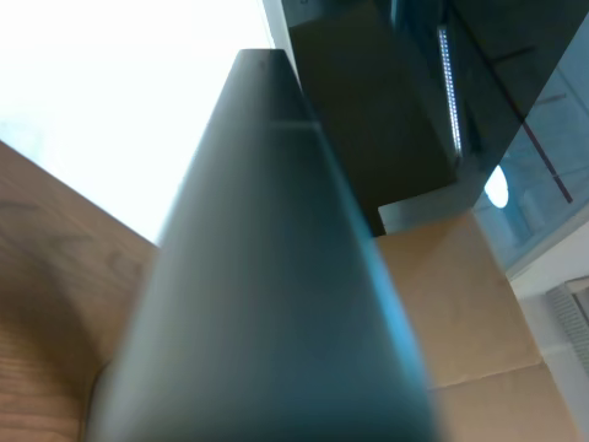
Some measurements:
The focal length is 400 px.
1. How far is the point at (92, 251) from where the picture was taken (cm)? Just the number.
62.7
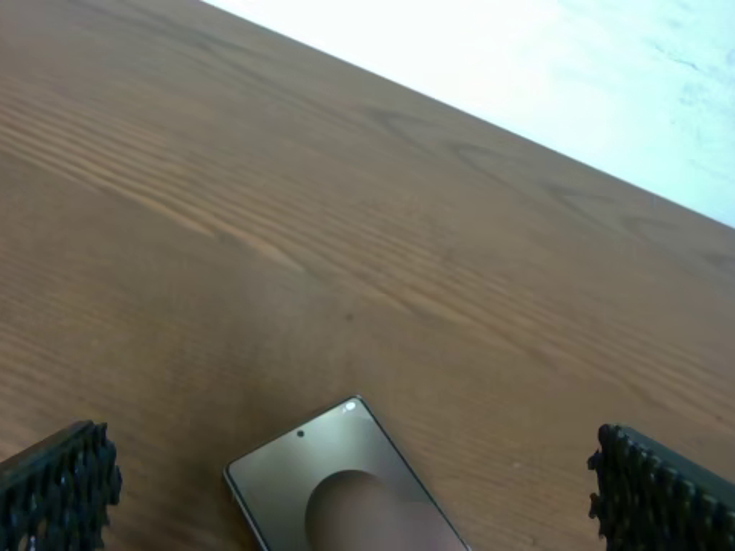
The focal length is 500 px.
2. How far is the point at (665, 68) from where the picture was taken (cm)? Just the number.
53.0
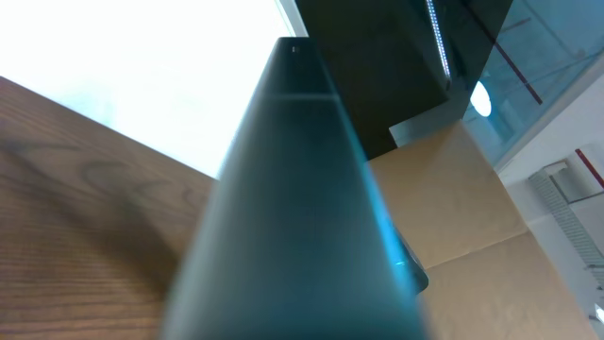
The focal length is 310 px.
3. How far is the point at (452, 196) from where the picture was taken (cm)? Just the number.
99.6
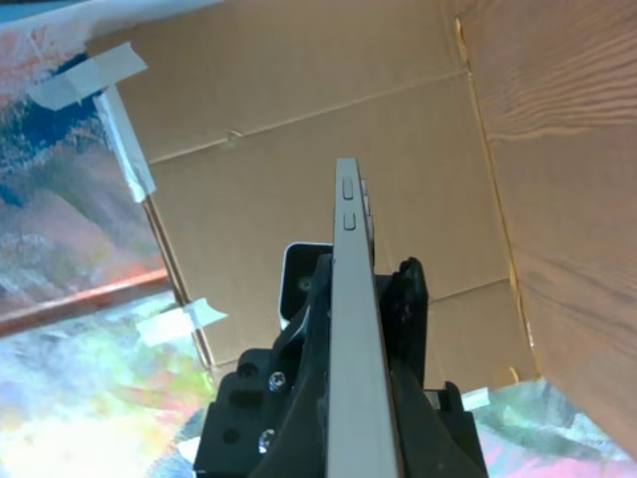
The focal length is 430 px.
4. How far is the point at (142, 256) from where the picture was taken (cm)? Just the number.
78.5
